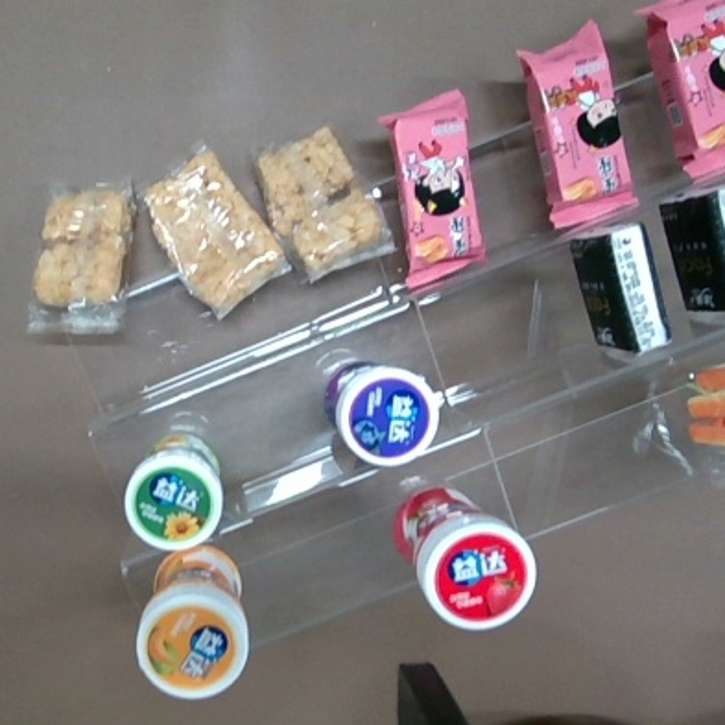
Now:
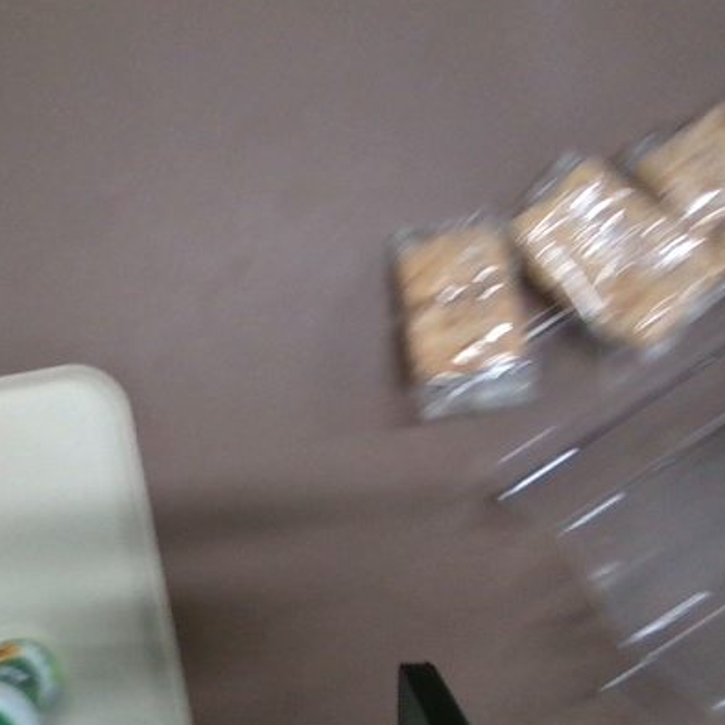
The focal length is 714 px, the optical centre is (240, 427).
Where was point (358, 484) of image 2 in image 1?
[0, 381]
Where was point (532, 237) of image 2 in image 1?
[155, 204]
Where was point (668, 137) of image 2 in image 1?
[285, 145]
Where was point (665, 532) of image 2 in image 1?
[245, 469]
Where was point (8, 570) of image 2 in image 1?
out of view
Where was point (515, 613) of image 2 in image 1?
[113, 509]
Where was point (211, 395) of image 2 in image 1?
out of view
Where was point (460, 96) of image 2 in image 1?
[126, 81]
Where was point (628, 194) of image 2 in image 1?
[225, 184]
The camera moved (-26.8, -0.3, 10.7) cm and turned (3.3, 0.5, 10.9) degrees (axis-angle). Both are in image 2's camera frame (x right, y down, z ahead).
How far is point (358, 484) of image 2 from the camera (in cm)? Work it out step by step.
Match in image 1: (0, 381)
Lens distortion: small
Corrected for the turn = (0, 381) rotated by (-3.3, -0.5, -10.9) degrees = (-7, 469)
Parallax in x = -7 − 358 = -365 px
Pixels from centre = -7 − 240 = -247 px
Depth = (focal length × move right − pixels from centre × move ahead) ÷ parallax = (714 × (-26.8) − (-247) × 10.7) ÷ (-365) = (-19135.2 − (-2642.9)) ÷ (-365) = -16492.3 ÷ (-365) = 45.2 cm
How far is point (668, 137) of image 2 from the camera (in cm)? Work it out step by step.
Match in image 1: (285, 145)
Lens distortion: small
Corrected for the turn = (285, 145) rotated by (-3.3, -0.5, -10.9) degrees = (229, 189)
Parallax in x = 229 − 668 = -439 px
Pixels from centre = 229 − 240 = -11 px
Depth = (focal length × move right − pixels from centre × move ahead) ÷ parallax = (714 × (-26.8) − (-11) × 10.7) ÷ (-439) = (-19135.2 − (-117.7)) ÷ (-439) = -19017.5 ÷ (-439) = 43.3 cm
